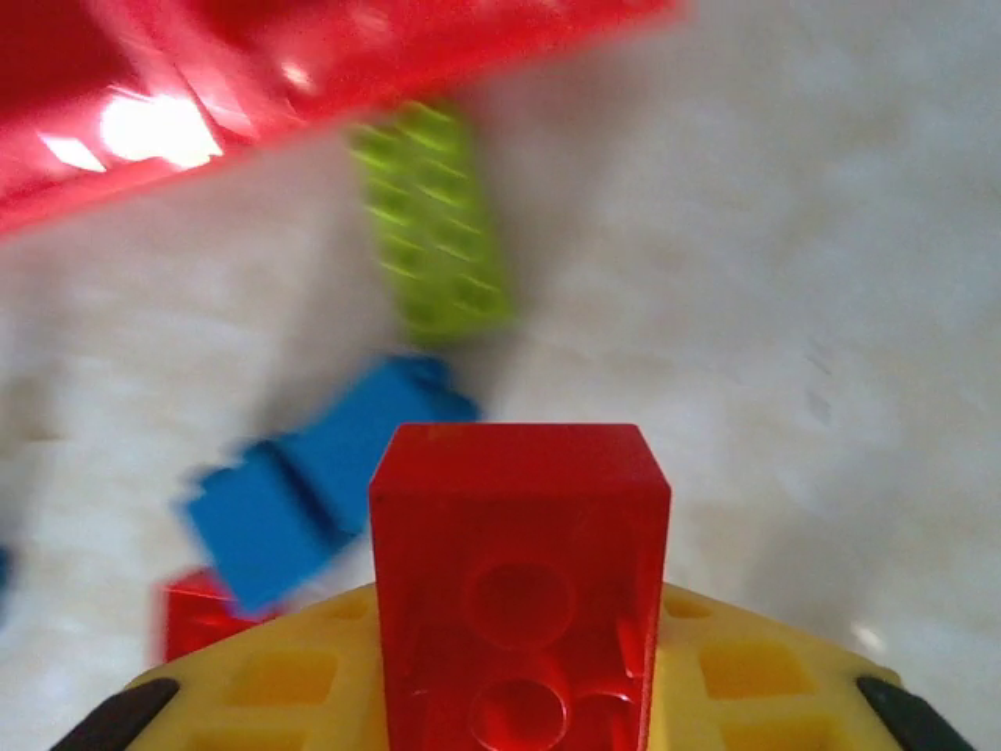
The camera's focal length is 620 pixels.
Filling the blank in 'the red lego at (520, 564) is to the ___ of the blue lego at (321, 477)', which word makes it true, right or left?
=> Right
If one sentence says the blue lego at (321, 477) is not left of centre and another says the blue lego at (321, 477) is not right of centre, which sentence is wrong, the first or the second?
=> The first
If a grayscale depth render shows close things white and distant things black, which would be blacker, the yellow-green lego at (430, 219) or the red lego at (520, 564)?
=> The yellow-green lego
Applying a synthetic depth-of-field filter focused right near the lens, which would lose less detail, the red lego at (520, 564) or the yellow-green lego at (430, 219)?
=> The red lego
